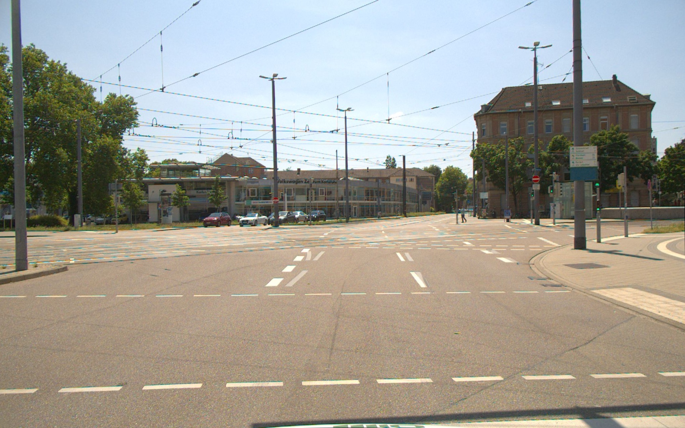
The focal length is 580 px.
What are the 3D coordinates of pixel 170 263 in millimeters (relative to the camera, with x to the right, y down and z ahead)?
(-5307, 1506, 17149)

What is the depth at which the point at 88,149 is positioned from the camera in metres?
67.1

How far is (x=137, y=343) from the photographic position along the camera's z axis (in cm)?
675

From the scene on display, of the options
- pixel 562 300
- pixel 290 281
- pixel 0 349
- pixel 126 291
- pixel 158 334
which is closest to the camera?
pixel 0 349

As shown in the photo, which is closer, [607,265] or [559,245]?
[607,265]

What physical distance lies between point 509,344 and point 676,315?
11.7 feet

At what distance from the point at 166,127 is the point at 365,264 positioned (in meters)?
14.7

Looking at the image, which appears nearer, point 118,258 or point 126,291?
point 126,291

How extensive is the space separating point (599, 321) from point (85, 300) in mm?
8529

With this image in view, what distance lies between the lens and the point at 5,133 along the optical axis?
6189 cm

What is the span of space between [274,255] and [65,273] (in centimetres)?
688

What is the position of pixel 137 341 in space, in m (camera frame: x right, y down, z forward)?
(-2.50, 1.49, 6.87)

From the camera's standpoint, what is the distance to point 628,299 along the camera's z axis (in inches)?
406

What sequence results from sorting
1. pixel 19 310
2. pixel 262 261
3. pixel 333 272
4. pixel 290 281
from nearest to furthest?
pixel 19 310 < pixel 290 281 < pixel 333 272 < pixel 262 261

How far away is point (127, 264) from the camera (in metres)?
16.7

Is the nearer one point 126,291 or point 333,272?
point 126,291

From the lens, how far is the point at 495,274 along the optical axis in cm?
1468

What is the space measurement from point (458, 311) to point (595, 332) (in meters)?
2.24

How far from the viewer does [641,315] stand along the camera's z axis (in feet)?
29.2

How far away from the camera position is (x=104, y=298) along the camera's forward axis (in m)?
10.5

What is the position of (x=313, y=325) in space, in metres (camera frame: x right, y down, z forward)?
(-0.47, 1.50, 7.94)

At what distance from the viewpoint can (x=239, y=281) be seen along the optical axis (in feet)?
43.1

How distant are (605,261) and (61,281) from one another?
14.4 metres
